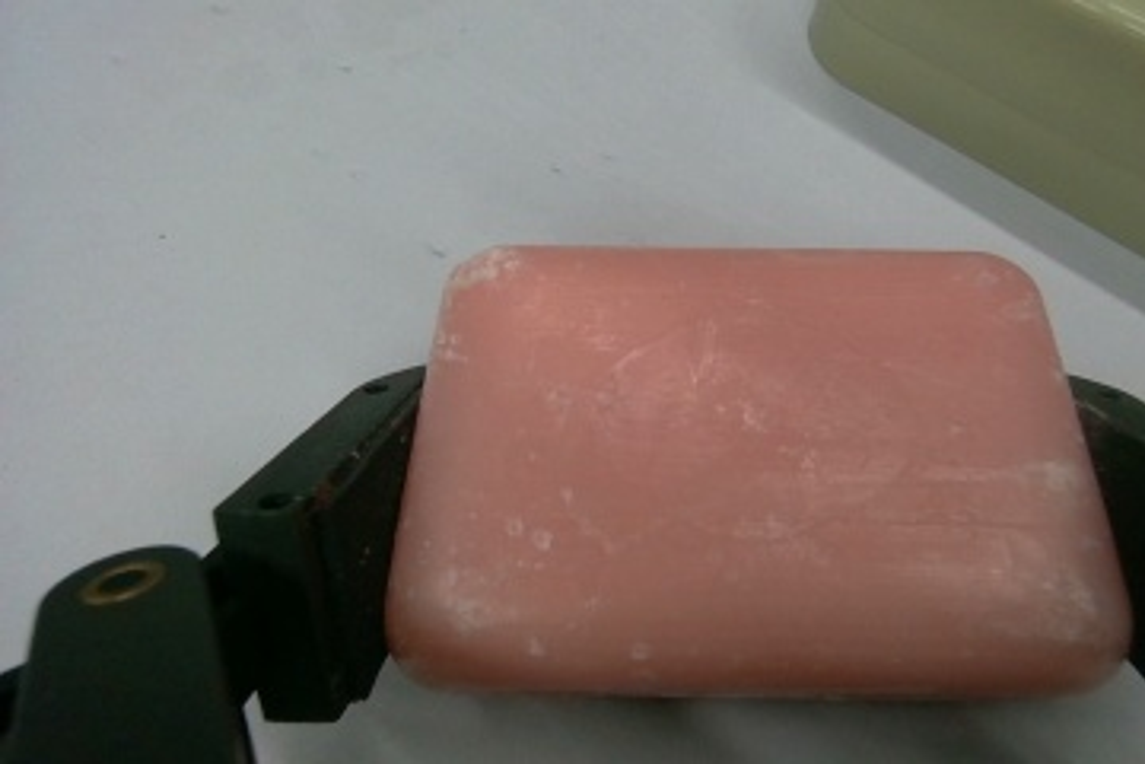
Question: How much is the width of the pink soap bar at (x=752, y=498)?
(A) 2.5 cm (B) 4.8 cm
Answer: (B)

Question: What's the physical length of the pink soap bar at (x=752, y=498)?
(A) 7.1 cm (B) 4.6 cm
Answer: (A)

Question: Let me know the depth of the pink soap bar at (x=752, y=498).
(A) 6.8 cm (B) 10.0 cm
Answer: (A)

